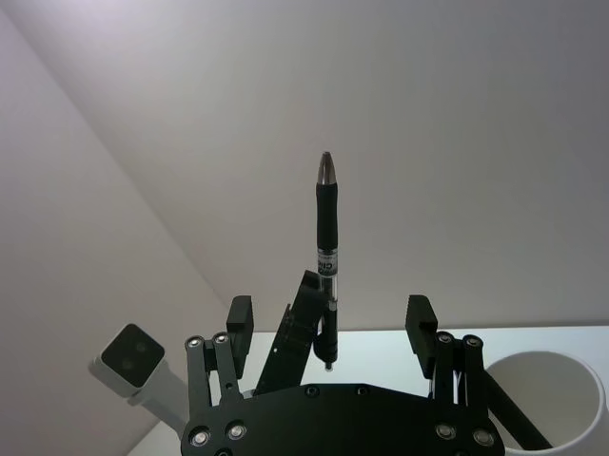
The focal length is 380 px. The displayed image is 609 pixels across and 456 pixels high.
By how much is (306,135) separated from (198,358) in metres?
0.415

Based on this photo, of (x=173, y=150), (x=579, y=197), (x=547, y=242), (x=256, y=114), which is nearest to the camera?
(x=579, y=197)

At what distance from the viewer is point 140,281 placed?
0.901 metres

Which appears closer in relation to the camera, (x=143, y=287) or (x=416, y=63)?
(x=416, y=63)

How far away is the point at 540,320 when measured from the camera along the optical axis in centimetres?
45.5

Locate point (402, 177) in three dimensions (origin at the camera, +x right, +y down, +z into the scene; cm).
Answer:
(11.9, -6.3, 46.1)

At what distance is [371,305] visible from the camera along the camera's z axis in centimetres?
63.9

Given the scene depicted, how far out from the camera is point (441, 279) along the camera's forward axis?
1.689 feet

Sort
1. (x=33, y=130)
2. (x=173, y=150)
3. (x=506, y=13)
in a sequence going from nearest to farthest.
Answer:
(x=506, y=13), (x=173, y=150), (x=33, y=130)

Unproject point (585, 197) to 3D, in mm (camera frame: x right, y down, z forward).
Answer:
(264, -29, 350)

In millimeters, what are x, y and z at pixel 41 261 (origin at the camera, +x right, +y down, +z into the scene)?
(-560, 71, 783)

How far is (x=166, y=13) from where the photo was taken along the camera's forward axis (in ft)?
1.804

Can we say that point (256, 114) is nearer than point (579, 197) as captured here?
No

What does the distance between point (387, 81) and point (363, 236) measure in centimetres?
23.2

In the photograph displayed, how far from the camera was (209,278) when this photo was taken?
99.5cm

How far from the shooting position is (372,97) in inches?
16.78

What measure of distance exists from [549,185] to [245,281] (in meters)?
0.659

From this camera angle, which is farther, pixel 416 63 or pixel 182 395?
pixel 416 63

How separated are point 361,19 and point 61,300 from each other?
2.626 feet

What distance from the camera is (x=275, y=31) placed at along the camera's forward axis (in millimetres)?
455

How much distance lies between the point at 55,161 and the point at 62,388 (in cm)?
49.2

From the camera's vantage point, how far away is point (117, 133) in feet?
2.804

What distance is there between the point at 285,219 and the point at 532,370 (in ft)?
1.438
